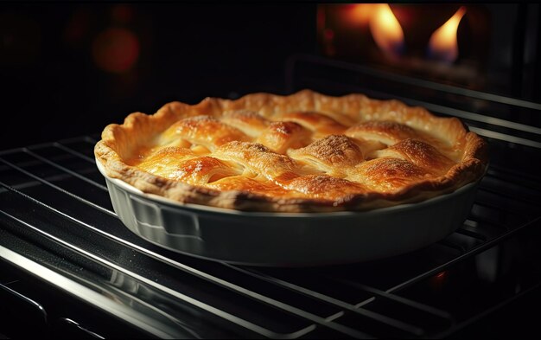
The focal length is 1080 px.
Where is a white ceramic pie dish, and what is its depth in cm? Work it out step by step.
Position in the image: (288, 228)
Edges: (122, 221), (459, 226)
Span in pixels = sqrt((459 - 122)^2 + (226 - 221)^2) = 337 px
Physical span: about 20.5 cm
Depth = focal length * physical span / span in pixels = 1080 * 20.5 / 337 = 65.7 cm
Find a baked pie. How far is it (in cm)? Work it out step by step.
Position in the image: (292, 152)
Edges: (95, 152), (486, 156)
Span in pixels = sqrt((486 - 95)^2 + (156 - 152)^2) = 391 px
Physical span: about 27.2 cm
Depth = focal length * physical span / span in pixels = 1080 * 27.2 / 391 = 75.1 cm
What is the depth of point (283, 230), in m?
0.65
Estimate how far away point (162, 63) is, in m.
0.96
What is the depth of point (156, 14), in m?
0.95
